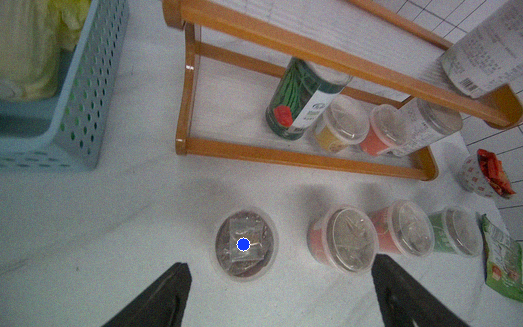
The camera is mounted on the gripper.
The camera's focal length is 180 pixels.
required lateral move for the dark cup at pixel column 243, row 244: left
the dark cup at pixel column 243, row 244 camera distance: 17.9 cm
